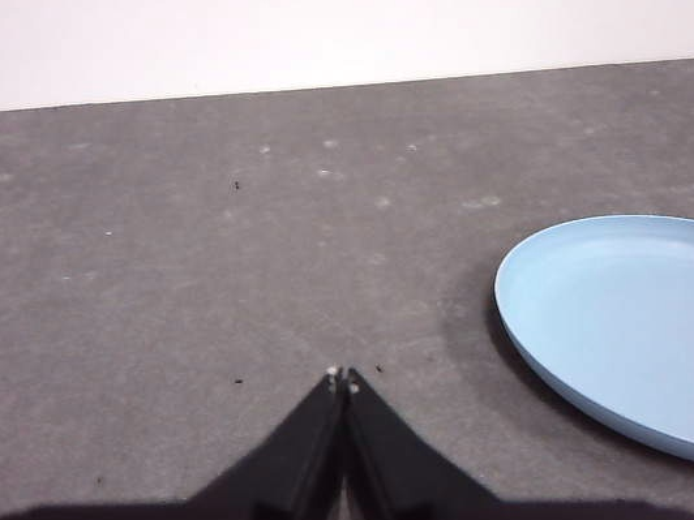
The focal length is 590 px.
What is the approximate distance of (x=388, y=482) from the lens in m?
0.083

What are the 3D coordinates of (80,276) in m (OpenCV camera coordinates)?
(-0.176, 0.011, 0.392)

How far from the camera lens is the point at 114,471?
0.258 meters

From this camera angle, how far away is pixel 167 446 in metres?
0.268

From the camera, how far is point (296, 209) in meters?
0.469

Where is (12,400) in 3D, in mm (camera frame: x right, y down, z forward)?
(-167, 70, 295)

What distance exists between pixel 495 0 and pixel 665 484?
64.1 cm

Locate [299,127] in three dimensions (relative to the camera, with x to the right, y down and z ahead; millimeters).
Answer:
(-51, -142, 633)

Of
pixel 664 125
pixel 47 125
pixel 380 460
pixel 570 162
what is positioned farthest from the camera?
pixel 47 125

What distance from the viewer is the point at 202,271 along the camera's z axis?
39.4cm

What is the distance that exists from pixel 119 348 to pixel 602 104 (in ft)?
1.887

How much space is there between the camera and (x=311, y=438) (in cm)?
9.7

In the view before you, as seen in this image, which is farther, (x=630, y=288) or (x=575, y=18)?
(x=575, y=18)

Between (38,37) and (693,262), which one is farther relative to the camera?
(38,37)

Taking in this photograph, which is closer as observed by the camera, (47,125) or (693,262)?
(693,262)

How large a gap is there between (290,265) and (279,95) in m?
0.392

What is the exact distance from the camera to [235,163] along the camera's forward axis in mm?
551

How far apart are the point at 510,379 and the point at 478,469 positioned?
0.061m

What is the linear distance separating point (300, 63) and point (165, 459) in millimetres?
577

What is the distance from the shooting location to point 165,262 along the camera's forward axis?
405 mm

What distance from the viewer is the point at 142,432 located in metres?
0.276

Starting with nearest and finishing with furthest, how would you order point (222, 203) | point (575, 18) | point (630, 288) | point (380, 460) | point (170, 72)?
point (380, 460) → point (630, 288) → point (222, 203) → point (170, 72) → point (575, 18)

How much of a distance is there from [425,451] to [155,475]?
0.652 ft
